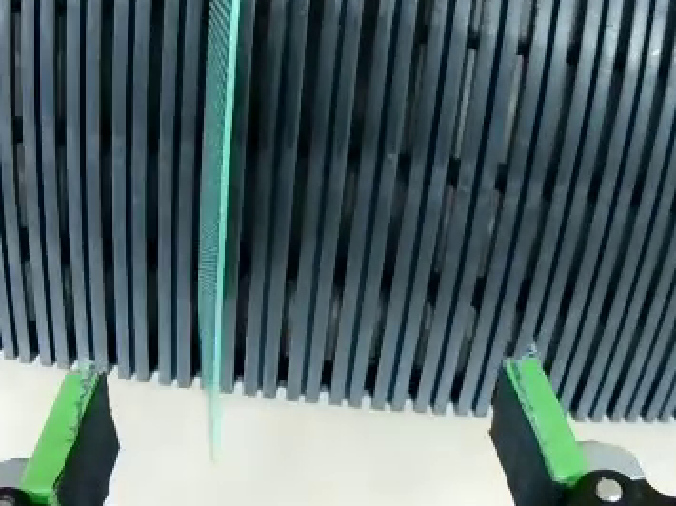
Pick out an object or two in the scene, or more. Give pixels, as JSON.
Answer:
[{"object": "board", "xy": [218, 198]}]

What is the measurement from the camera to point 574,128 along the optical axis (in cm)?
20.5

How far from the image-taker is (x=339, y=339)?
239 millimetres

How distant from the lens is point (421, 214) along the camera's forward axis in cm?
22.1

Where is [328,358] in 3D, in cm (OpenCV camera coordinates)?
(-0.3, 3.8, 24.7)

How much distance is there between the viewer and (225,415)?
10.44 inches

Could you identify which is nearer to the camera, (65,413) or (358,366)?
(65,413)

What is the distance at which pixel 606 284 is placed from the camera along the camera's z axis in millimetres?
226

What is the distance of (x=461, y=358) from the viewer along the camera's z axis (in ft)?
0.802

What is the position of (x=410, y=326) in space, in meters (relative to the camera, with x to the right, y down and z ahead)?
(0.025, 0.025, 0.236)

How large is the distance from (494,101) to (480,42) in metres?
0.019

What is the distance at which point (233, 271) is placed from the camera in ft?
0.751

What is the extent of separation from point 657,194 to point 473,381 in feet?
0.302

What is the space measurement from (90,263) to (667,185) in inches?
7.77

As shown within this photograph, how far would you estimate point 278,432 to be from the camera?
0.876 ft

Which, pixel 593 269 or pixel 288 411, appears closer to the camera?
pixel 593 269

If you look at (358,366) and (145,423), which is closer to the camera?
(358,366)

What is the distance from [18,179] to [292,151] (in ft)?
0.316
